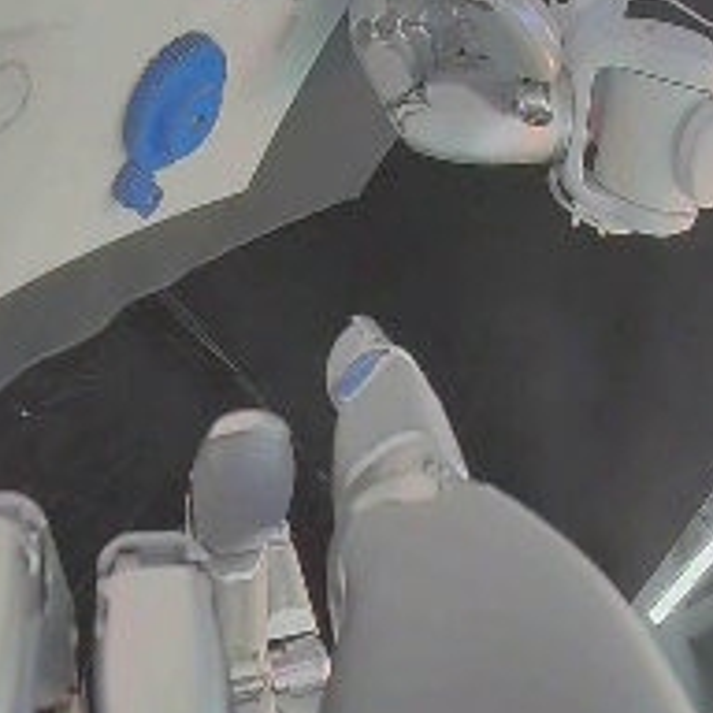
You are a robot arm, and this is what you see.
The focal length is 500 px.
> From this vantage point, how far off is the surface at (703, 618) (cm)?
~238.3 cm
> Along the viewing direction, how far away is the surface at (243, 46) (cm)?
~28.2 cm
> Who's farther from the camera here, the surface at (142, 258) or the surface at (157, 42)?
The surface at (142, 258)
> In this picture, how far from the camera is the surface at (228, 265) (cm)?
~91.7 cm
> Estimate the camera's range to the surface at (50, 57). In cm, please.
~16.9 cm
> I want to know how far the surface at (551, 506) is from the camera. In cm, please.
~99.3 cm
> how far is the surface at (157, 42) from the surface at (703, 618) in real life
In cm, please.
~332.8 cm
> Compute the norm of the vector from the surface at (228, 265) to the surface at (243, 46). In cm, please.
~65.6 cm
